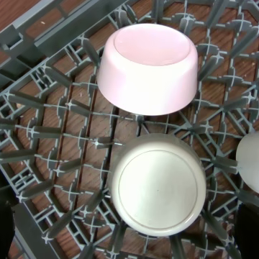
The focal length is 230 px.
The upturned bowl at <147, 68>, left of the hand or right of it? right
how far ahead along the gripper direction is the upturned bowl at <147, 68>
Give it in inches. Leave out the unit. 5.9
